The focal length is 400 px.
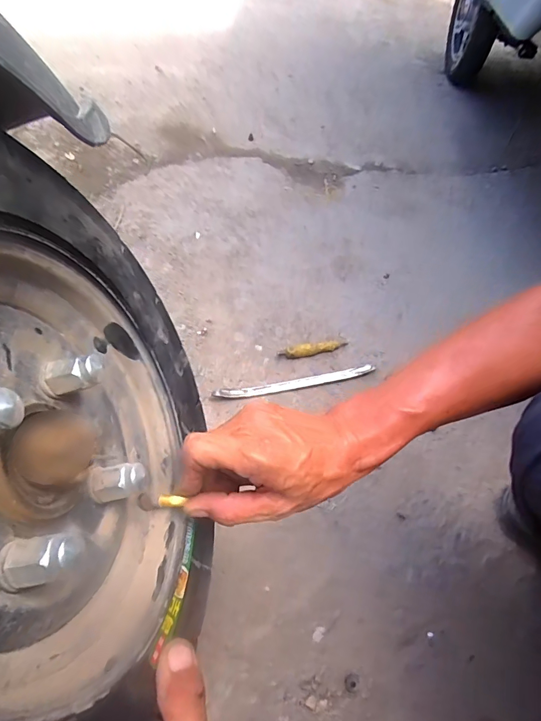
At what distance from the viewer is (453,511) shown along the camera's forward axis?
0.55 metres

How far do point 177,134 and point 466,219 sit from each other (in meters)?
0.83

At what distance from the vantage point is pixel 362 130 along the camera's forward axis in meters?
1.26

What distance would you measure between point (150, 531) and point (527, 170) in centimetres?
140.8

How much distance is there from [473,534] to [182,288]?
673mm

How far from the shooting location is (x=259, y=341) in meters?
0.75

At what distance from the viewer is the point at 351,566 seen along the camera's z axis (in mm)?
512

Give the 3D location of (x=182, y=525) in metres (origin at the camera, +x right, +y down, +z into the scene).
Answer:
(-0.061, 0.119, 0.280)

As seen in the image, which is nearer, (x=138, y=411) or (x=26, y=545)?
(x=26, y=545)

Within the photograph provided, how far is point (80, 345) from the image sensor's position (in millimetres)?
270

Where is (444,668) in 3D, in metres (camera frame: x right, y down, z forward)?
(0.214, 0.378, 0.451)

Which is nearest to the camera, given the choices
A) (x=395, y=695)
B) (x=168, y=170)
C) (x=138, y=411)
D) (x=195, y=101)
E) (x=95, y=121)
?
(x=95, y=121)

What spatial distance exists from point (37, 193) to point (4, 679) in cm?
21.9

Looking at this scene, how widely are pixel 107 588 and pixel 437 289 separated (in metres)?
0.80

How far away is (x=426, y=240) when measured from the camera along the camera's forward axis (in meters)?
0.93

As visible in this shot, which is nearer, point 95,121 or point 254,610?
point 95,121

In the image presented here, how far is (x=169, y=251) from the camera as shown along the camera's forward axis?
35.59 inches

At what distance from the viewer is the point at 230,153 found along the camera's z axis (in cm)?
119.4

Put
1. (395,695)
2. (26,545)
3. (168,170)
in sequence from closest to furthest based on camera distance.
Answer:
(26,545), (395,695), (168,170)

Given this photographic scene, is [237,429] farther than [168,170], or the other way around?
[168,170]

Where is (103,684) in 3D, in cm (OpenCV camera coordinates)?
(-7.4, 14.7, 17.5)

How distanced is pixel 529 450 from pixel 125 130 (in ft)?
4.32

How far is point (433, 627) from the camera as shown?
18.89 inches
